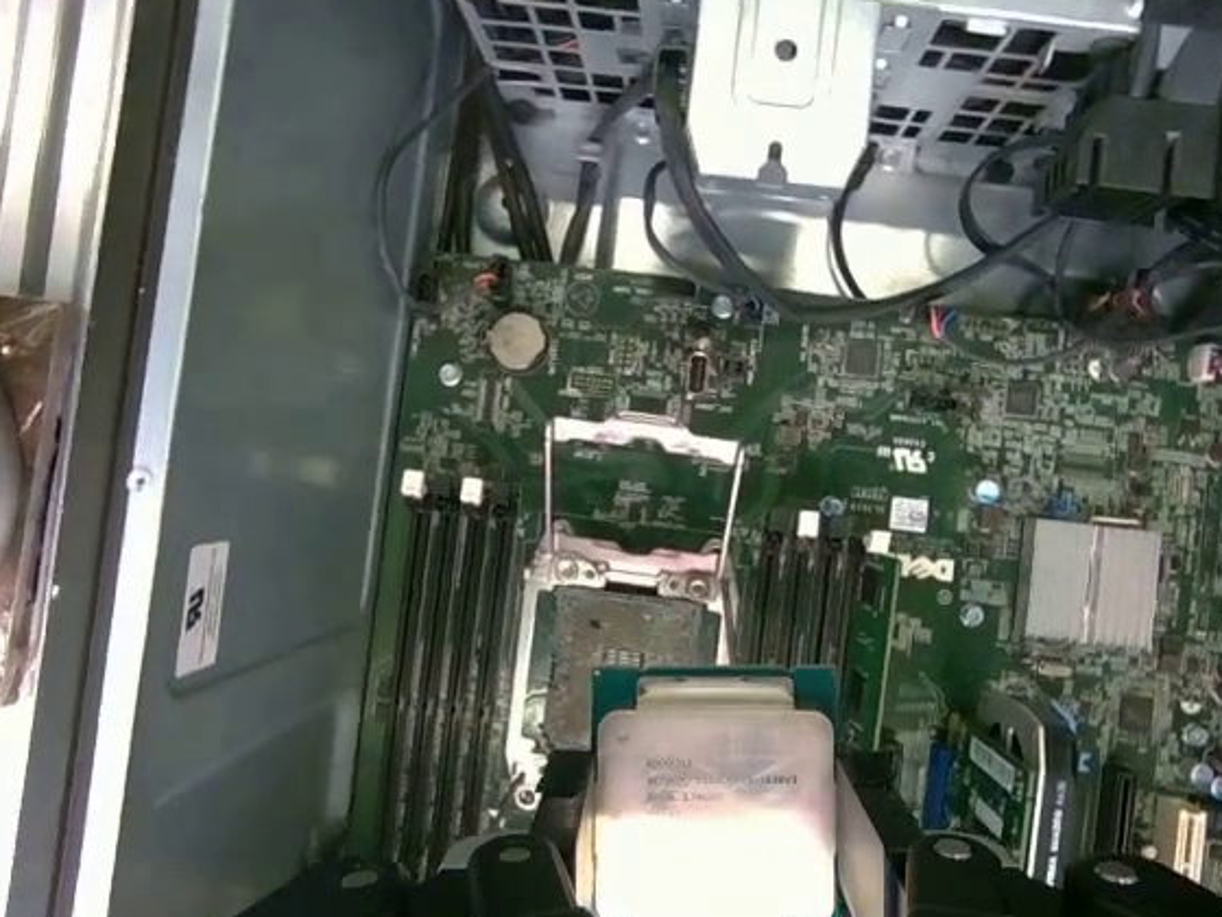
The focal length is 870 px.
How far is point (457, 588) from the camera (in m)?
0.31
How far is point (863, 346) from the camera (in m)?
0.31
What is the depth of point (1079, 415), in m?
0.31
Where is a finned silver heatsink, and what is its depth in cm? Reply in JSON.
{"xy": [1089, 586], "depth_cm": 29.4}
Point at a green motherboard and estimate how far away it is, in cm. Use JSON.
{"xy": [900, 507], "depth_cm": 30.7}
